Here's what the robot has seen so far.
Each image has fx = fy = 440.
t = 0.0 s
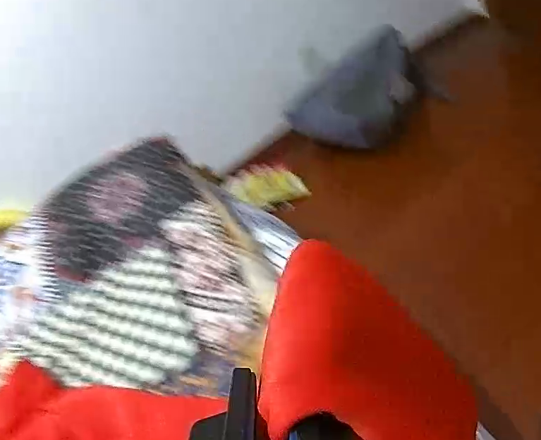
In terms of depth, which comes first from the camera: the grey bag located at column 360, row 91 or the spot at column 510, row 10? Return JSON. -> {"value": "grey bag located at column 360, row 91"}
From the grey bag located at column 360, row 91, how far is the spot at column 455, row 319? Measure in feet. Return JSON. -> {"value_ft": 2.4}
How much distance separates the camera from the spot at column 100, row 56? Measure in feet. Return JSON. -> {"value_ft": 3.9}
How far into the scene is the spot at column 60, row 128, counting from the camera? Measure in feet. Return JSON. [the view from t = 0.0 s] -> {"value_ft": 4.1}
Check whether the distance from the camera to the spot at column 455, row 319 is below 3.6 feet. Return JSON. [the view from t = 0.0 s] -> {"value": true}
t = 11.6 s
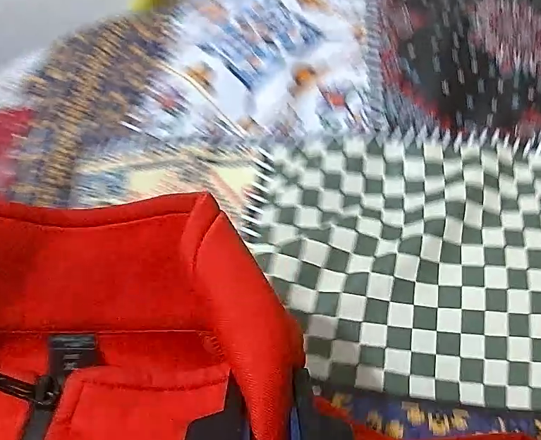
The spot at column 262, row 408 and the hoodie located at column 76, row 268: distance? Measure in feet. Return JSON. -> {"value_ft": 0.3}
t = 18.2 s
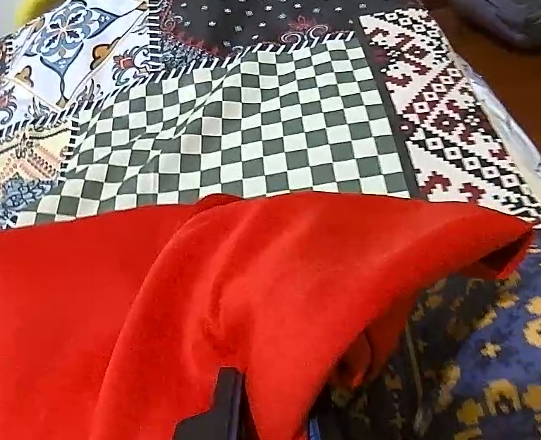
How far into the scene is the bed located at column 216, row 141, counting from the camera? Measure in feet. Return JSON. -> {"value_ft": 1.0}
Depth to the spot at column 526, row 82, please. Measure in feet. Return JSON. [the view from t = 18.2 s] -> {"value_ft": 3.1}
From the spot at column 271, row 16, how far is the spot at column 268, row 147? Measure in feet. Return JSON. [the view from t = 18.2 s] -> {"value_ft": 0.5}
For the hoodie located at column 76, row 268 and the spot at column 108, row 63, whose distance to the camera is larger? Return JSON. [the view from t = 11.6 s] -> {"value": "spot at column 108, row 63"}
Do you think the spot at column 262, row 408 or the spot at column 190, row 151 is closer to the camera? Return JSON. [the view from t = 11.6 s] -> {"value": "spot at column 262, row 408"}
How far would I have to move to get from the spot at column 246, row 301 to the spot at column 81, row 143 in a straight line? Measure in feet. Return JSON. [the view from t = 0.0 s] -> {"value_ft": 3.6}
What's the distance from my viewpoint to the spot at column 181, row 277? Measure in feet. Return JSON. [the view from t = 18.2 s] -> {"value_ft": 0.5}
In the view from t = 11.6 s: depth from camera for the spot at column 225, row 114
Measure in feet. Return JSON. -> {"value_ft": 1.1}
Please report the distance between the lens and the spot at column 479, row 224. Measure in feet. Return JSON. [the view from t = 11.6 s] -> {"value_ft": 0.9}
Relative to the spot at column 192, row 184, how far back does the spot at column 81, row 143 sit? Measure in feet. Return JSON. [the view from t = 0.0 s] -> {"value_ft": 2.2}
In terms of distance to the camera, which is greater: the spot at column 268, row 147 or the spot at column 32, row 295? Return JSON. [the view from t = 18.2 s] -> {"value": "spot at column 268, row 147"}
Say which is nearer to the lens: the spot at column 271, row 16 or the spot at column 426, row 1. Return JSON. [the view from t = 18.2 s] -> {"value": "spot at column 271, row 16"}
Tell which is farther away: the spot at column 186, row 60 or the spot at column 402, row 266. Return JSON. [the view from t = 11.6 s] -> {"value": "spot at column 186, row 60"}
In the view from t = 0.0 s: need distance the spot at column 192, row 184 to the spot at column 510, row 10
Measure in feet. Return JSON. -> {"value_ft": 5.2}
